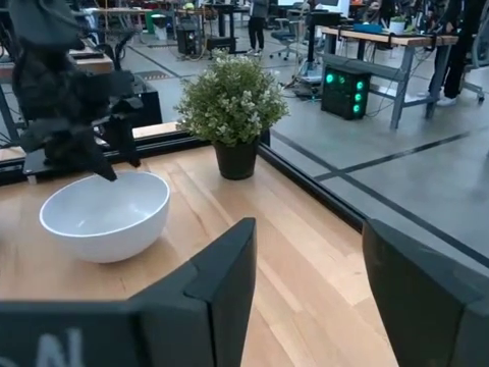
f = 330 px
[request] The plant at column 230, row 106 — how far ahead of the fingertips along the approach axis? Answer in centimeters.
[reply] 43.2 cm
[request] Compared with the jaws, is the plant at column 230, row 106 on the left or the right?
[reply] left
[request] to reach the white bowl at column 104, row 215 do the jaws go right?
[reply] no
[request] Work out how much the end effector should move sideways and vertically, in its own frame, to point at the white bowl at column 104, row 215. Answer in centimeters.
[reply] 25.4 cm left / 15.7 cm down
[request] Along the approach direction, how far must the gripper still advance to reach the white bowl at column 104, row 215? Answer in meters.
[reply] 0.334 m
